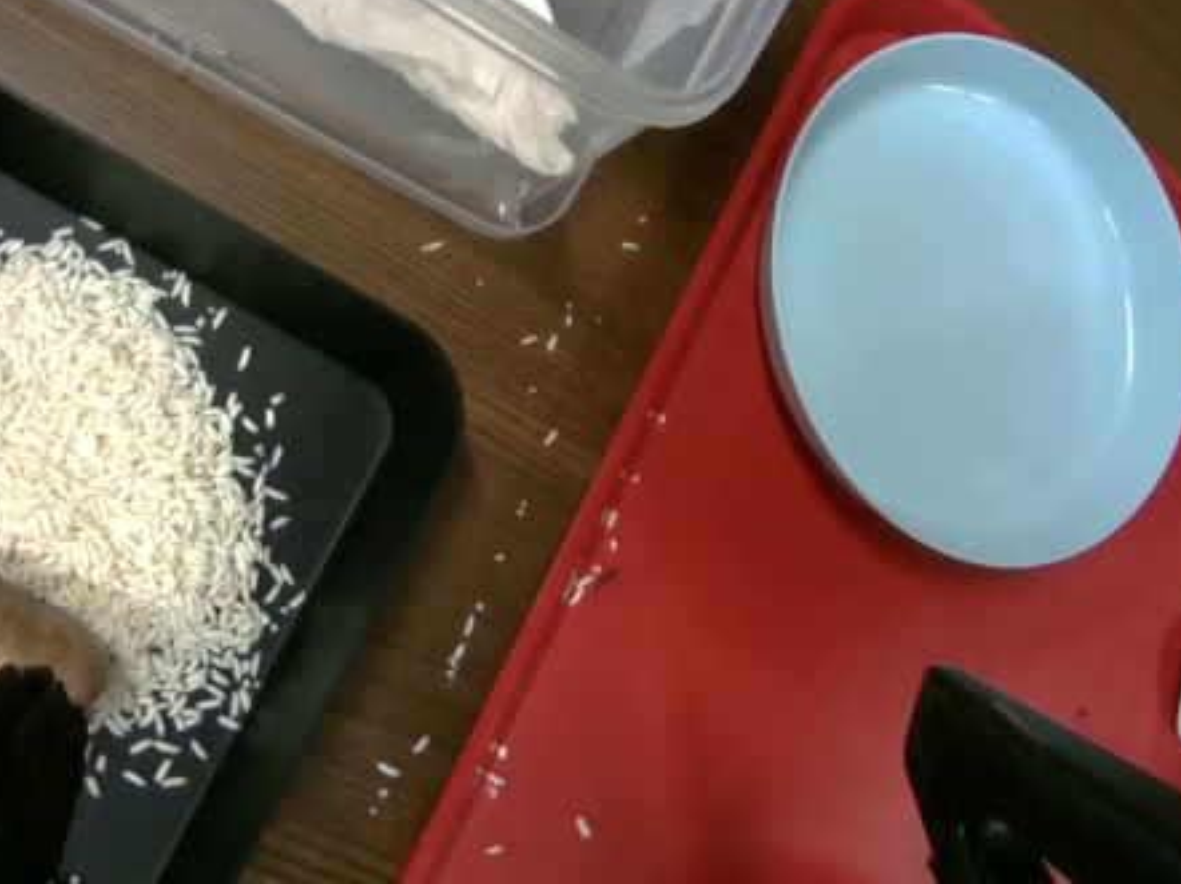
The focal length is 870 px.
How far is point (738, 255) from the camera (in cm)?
28.9
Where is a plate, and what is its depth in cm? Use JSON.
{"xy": [979, 292], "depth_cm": 31.5}
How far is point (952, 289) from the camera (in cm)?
31.1
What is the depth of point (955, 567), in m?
0.304
